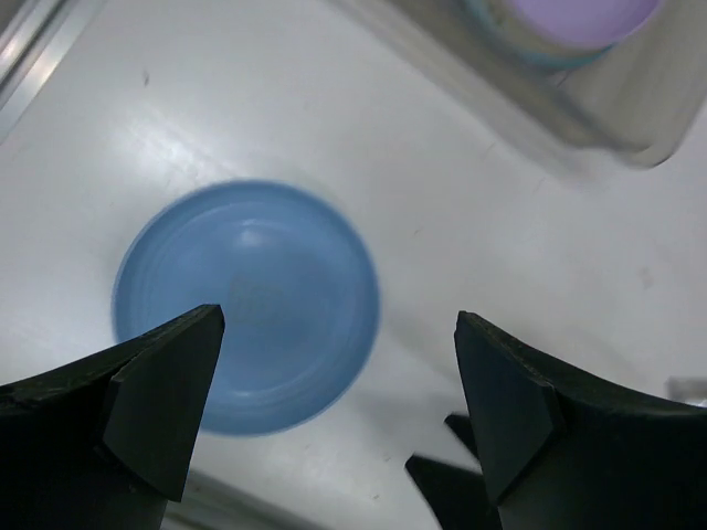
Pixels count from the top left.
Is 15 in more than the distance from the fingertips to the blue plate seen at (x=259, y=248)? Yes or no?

yes

